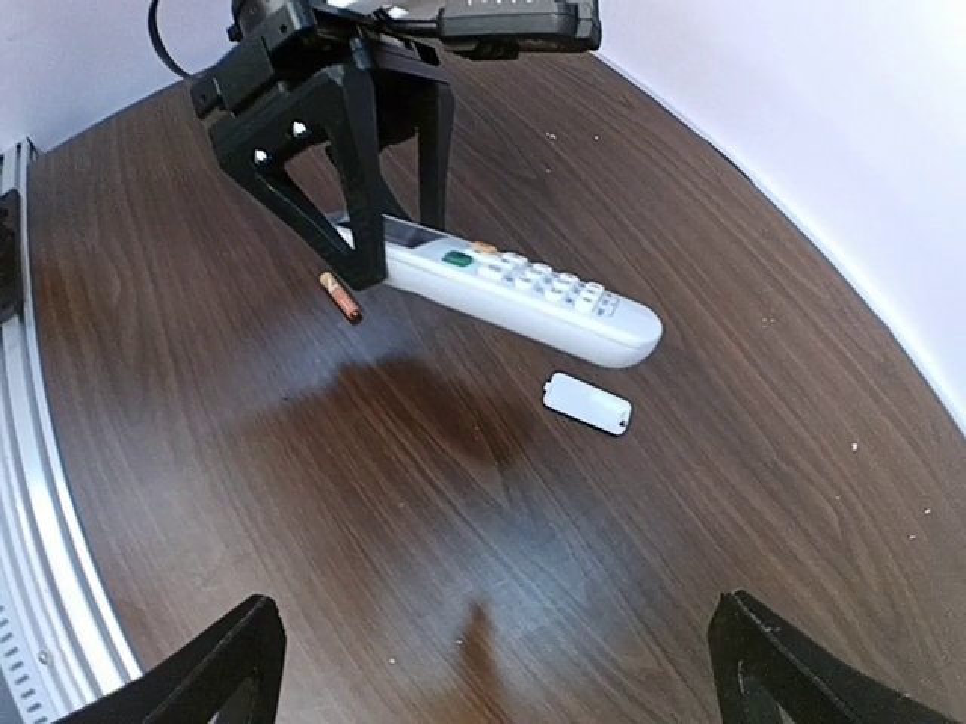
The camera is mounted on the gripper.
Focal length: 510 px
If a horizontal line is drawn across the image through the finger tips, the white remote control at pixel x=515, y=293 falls above it.
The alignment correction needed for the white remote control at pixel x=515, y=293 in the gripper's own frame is 7 mm right and 37 mm up.
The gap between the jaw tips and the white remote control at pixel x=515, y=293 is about 114 mm.
